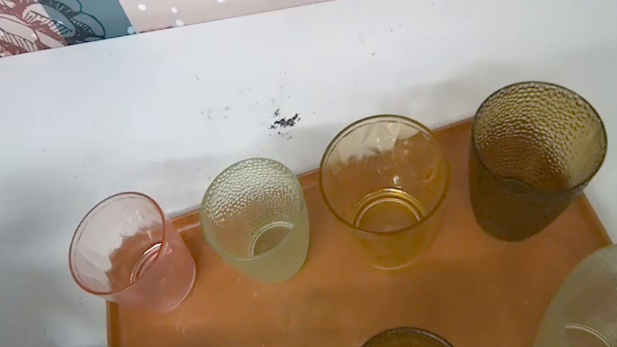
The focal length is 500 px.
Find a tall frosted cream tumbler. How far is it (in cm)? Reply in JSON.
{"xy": [255, 192], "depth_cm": 37.3}
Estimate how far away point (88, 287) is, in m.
0.35
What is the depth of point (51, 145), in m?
0.52
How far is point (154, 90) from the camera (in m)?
0.52
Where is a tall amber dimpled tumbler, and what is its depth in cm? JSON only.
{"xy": [388, 210], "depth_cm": 40.4}
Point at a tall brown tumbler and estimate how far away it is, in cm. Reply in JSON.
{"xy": [540, 136], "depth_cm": 35.1}
